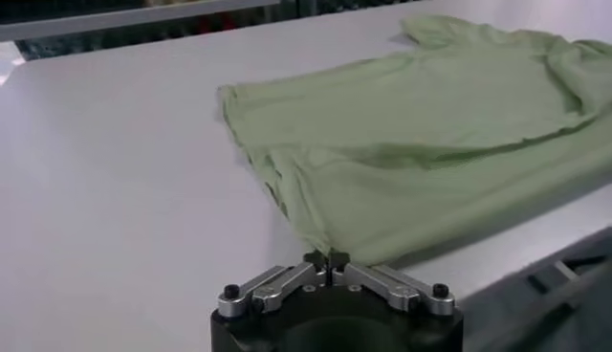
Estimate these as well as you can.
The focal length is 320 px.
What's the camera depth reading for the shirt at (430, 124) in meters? 0.365
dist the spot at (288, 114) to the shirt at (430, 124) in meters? 0.168
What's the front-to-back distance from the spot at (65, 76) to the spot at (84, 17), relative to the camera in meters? 0.418
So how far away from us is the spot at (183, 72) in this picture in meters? 0.481
